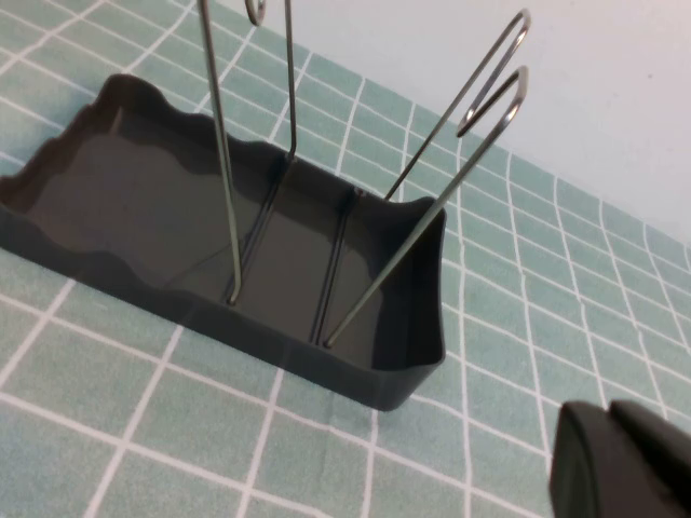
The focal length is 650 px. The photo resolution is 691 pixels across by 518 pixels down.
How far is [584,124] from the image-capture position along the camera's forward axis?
0.599 metres

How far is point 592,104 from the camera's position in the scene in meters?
0.585

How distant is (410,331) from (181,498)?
0.156 meters

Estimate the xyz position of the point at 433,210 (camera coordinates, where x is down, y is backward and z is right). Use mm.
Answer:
(-24, -251, 34)

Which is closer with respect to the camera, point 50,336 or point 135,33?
point 50,336

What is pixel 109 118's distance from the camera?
37.2 cm

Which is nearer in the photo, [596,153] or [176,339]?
[176,339]

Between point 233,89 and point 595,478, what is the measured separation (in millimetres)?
421

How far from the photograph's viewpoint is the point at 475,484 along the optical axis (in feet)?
1.065

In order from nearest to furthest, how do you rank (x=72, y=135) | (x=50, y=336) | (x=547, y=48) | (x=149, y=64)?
(x=50, y=336) < (x=72, y=135) < (x=149, y=64) < (x=547, y=48)

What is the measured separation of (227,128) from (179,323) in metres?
0.173

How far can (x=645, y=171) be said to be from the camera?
0.627 metres

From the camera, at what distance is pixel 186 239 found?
0.341m

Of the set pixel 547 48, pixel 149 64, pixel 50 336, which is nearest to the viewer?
pixel 50 336

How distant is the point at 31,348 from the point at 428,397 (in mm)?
193

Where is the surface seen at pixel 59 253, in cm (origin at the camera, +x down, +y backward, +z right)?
(-0.9, -27.7, -11.9)

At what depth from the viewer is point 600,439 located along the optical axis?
9.9cm

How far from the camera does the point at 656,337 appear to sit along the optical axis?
0.517 metres

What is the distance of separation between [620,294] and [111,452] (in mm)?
430

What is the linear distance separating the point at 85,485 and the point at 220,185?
0.196m

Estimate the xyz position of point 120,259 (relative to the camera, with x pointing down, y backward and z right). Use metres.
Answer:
(-0.006, -0.286, -0.097)

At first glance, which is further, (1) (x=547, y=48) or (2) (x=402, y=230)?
(1) (x=547, y=48)

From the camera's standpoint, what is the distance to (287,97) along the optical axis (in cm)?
49.3
